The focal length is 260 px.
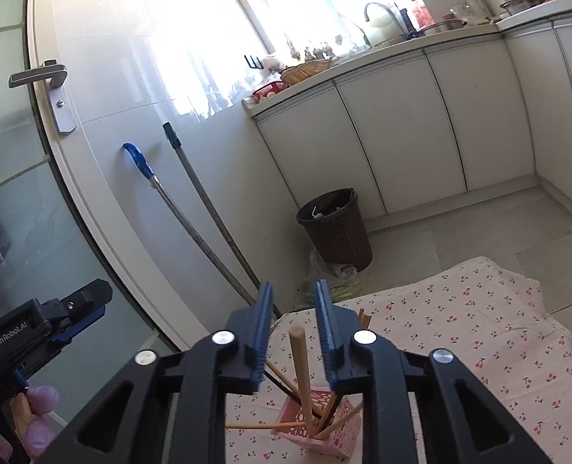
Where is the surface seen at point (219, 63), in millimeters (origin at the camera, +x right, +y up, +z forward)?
(-309, 764, 959)

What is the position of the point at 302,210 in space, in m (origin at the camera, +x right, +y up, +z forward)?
(0.070, 0.092, 1.088)

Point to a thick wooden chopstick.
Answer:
(302, 374)

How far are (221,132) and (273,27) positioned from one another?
1166 millimetres

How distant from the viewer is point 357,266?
39.34 inches

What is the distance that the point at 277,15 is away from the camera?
130.9 cm

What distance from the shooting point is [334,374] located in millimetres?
70

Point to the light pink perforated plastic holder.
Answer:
(320, 428)

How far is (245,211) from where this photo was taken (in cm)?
91.0

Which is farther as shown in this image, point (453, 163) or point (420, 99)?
point (453, 163)

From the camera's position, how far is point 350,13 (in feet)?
3.76

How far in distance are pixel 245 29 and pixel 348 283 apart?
1.63 m

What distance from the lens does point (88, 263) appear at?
1.082ft

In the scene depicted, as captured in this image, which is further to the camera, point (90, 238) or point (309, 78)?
point (309, 78)

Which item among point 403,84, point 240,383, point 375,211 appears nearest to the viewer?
point 240,383

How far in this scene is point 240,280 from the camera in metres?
0.79

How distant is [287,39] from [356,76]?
912 mm

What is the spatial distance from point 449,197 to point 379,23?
994 millimetres

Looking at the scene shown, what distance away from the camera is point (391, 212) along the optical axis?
1117 mm
